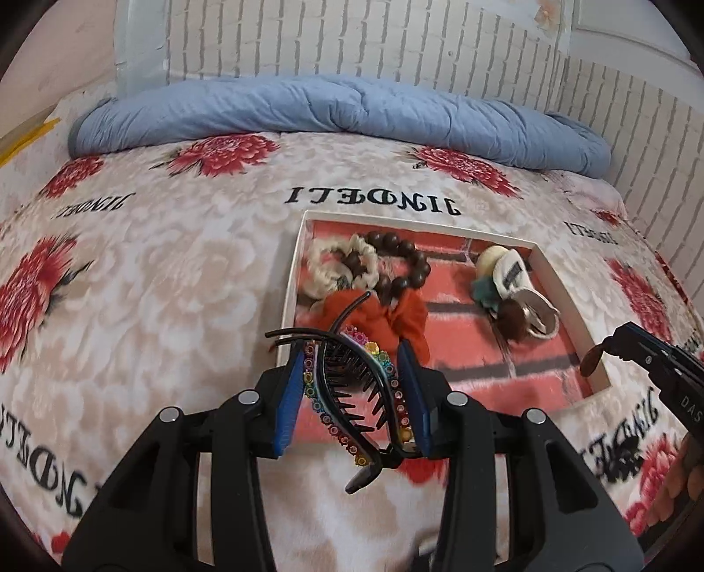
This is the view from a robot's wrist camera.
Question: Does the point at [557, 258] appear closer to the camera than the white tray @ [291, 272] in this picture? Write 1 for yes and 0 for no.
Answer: 0

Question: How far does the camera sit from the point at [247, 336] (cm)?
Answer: 21.4

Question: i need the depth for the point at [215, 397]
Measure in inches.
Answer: 6.8

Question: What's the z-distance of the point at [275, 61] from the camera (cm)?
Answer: 77.2

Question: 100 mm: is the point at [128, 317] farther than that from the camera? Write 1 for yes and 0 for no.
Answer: 1

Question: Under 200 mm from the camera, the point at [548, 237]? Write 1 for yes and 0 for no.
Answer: 0

